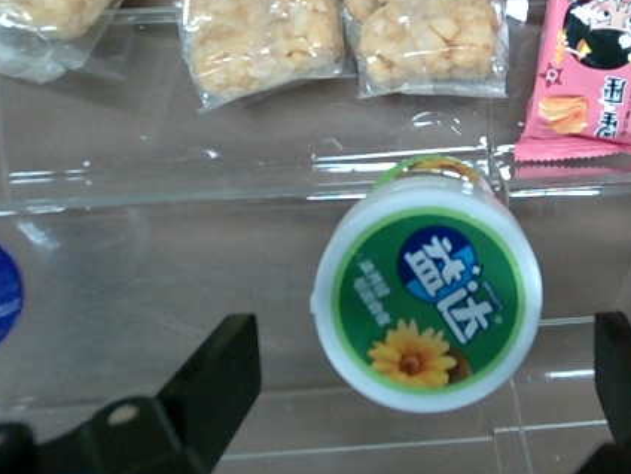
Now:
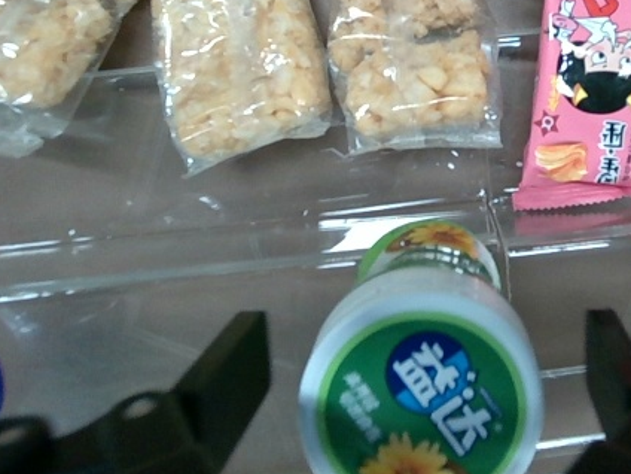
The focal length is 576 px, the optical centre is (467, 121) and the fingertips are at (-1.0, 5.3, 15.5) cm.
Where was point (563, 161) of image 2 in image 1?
[565, 113]
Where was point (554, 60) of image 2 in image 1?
[561, 15]
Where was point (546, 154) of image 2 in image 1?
[549, 105]
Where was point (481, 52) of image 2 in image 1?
[491, 8]
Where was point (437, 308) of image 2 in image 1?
[447, 206]
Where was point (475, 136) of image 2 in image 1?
[481, 87]
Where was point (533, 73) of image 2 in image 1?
[539, 33]
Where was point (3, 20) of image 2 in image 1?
out of view
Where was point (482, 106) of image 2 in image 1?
[490, 57]
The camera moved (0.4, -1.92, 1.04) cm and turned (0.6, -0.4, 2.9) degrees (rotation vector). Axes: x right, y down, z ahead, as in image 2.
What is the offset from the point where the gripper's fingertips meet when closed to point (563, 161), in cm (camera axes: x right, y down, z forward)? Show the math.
Match in image 1: (565, 113)
Lens distortion: small
Corrected for the turn = (565, 113) rotated by (-0.6, 0.4, -2.9) degrees = (569, 114)
Parallax in y = 114 - 161 = -47 px
Pixels from centre = 114 - 121 = -7 px
Depth = (focal length * move down - pixels from centre * move ahead) / parallax = (576 * (-1.92) - (-7) * 1.04) / (-47) = (-1105.92 - (-7.28)) / (-47) = -1098.64 / (-47) = 23.4 cm
Right of the camera = (x - centre x) * depth / focal length = (563 - 467) * 23.4 / 576 = 3.9 cm
Down from the camera = (y - centre y) * depth / focal length = (161 - 121) * 23.4 / 576 = 1.6 cm
Offset = (right, down, depth) - fingertips = (3.9, 1.6, 23.4) - (-1.0, 5.3, 15.5) = (4.9, -3.7, 7.9) cm
Between the fingers? no
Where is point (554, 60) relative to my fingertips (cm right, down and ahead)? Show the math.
Match in image 1: (561, 15)
Lens distortion: small
Corrected for the turn = (561, 15) rotated by (-0.6, 0.4, -2.9) degrees = (560, 16)
Parallax in y = 16 - 60 = -44 px
Pixels from centre = 16 - 121 = -105 px
Depth = (focal length * move down - pixels from centre * move ahead) / parallax = (576 * (-1.92) - (-105) * 1.04) / (-44) = (-1105.92 - (-109.2)) / (-44) = -996.72 / (-44) = 22.7 cm
Right of the camera = (x - centre x) * depth / focal length = (554 - 467) * 22.7 / 576 = 3.4 cm
Down from the camera = (y - centre y) * depth / focal length = (60 - 121) * 22.7 / 576 = -2.4 cm
Offset = (right, down, depth) - fingertips = (3.4, -2.4, 22.7) - (-1.0, 5.3, 15.5) = (4.4, -7.7, 7.2) cm
Between the fingers? no
